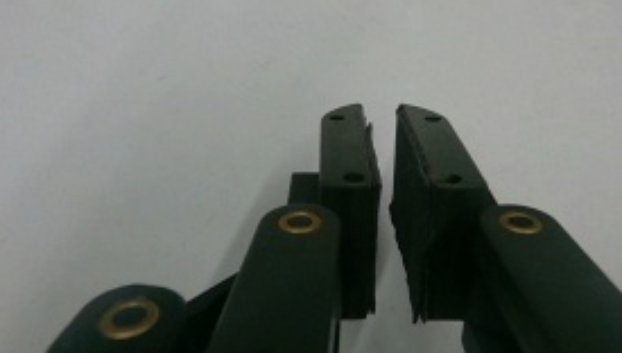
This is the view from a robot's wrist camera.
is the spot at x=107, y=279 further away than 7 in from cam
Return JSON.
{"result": false}
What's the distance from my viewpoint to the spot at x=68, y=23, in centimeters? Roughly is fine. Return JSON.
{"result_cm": 14}
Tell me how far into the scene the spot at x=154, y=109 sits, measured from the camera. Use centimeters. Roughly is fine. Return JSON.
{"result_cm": 13}
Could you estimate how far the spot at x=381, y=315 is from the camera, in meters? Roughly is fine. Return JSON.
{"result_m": 0.11}
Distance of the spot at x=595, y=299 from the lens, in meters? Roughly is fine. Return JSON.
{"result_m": 0.06}
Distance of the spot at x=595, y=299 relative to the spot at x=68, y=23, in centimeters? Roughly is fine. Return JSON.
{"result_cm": 14}
